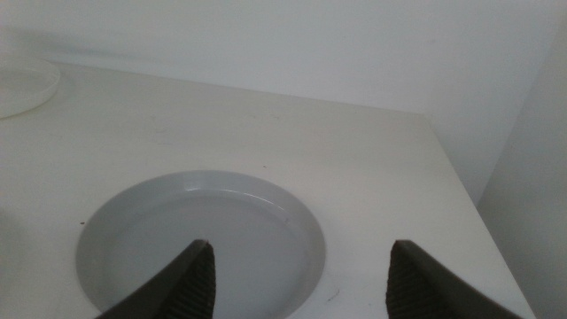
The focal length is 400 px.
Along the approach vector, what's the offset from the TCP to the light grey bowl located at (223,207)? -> 23.4 cm
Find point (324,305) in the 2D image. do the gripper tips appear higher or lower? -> Higher
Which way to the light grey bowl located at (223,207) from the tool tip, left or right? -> Left
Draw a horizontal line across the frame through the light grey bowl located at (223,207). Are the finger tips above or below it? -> Below
